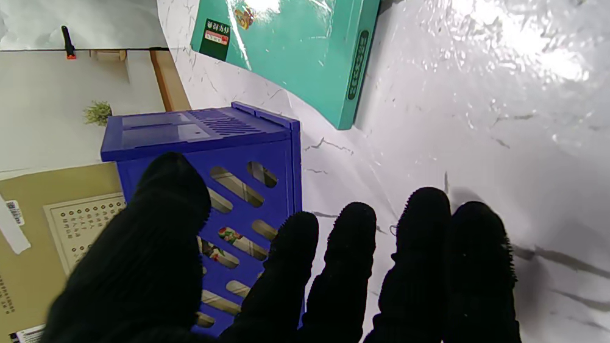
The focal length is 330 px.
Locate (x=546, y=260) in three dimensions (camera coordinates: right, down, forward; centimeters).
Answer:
(7.5, 2.8, 9.9)

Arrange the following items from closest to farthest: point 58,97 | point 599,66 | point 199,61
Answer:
point 599,66, point 199,61, point 58,97

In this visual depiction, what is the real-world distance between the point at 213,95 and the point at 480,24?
41.5 cm

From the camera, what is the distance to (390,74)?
0.496 feet

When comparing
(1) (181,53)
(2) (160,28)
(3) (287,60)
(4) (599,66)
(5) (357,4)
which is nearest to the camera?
(4) (599,66)

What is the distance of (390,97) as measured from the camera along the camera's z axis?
0.505 feet

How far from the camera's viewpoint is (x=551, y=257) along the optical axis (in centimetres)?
9.8

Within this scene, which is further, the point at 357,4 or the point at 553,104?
the point at 357,4

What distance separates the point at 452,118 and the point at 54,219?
0.222m

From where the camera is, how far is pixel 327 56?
17.0 centimetres

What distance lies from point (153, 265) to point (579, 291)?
11.4cm

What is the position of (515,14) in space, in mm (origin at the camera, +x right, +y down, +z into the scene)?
(62, -46, 100)

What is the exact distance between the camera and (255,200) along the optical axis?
24.7 cm

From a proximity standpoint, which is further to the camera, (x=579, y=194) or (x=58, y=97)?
(x=58, y=97)

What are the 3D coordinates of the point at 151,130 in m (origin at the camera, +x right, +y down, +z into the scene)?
(-0.115, -0.030, 0.255)

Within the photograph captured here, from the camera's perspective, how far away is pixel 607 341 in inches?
3.40

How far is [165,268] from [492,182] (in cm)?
10.6

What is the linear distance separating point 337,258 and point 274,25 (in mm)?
142

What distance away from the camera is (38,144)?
2.558 ft

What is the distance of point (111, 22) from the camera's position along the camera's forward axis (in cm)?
215.2

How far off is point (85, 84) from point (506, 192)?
111.0 cm

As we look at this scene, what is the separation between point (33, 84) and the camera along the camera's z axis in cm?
90.1
